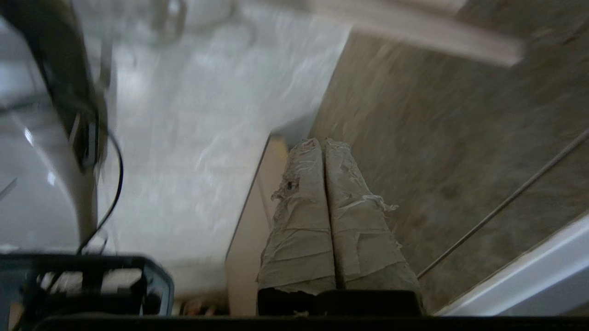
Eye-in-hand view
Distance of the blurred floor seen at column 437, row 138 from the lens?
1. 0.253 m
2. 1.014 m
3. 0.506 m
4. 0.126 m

3

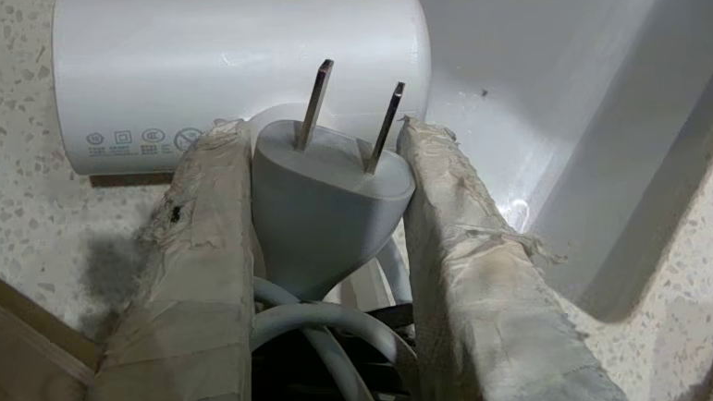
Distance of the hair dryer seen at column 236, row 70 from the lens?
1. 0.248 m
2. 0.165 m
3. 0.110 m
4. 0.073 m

2

